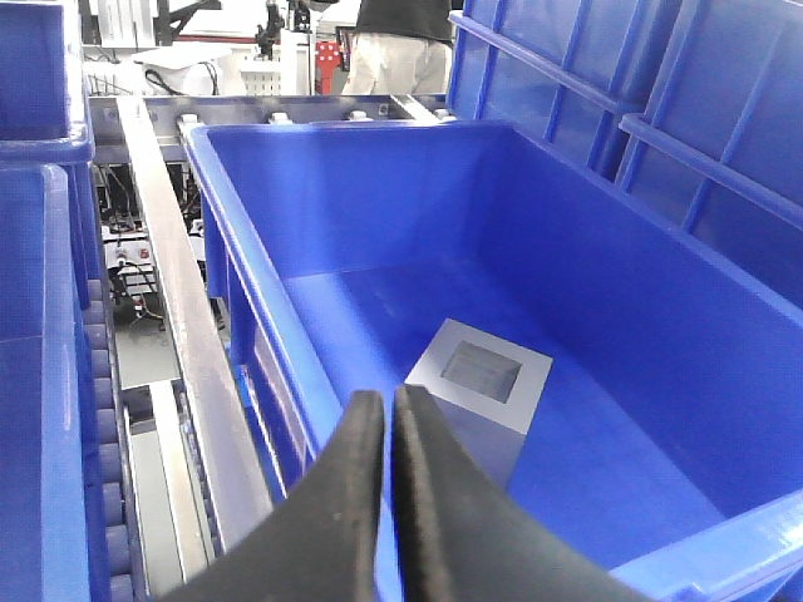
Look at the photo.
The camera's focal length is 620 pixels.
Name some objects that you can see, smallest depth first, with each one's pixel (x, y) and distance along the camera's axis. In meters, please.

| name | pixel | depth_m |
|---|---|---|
| blue plastic bin | [44, 539] | 0.229 |
| blue plastic bin | [661, 445] | 0.519 |
| blue plastic bin | [717, 148] | 0.643 |
| blue plastic bin | [44, 117] | 0.828 |
| blue plastic bin | [566, 73] | 0.829 |

